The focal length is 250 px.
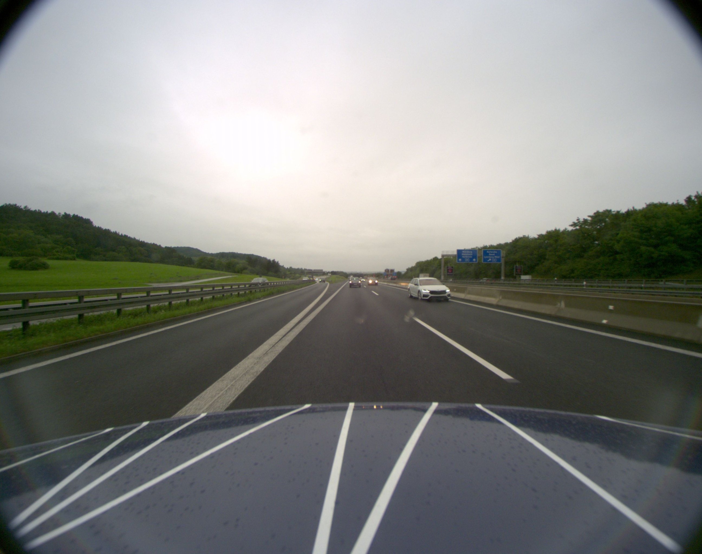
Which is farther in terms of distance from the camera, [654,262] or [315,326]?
[654,262]

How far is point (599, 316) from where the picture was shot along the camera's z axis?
7168 mm

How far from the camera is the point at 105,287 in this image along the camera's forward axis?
41.9 metres

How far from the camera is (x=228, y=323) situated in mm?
9456

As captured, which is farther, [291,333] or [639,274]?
[639,274]

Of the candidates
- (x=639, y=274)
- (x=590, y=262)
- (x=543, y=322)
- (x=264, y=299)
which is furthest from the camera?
(x=590, y=262)

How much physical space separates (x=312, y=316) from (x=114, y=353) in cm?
630

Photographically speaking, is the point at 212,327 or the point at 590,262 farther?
the point at 590,262

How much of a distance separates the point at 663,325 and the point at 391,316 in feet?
23.7

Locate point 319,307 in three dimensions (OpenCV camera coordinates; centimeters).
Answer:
(-185, 158, 1384)

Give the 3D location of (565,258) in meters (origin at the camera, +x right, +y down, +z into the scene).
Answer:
(48.04, -4.85, 55.57)

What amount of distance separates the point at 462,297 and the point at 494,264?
6785cm

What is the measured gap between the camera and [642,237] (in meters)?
34.7

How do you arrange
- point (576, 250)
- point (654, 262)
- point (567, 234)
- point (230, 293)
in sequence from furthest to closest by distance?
point (567, 234) → point (576, 250) → point (654, 262) → point (230, 293)

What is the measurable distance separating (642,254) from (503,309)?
1627 inches

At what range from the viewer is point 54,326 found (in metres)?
8.00

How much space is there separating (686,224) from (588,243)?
14089 mm

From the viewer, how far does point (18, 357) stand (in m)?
5.39

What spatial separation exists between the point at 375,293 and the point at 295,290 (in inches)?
500

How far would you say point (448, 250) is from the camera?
66039mm

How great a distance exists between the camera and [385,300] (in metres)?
16.9

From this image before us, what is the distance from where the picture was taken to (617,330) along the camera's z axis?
6.53 m

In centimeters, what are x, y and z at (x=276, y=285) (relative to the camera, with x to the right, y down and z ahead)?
(-903, 72, 2952)
